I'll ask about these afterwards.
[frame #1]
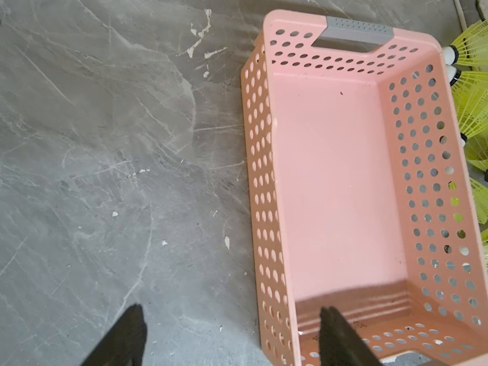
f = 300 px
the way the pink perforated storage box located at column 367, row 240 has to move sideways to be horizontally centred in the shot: left.
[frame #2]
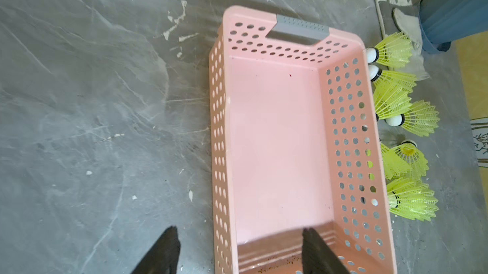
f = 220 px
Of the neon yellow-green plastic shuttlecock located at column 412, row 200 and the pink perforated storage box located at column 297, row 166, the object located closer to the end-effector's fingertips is the pink perforated storage box.
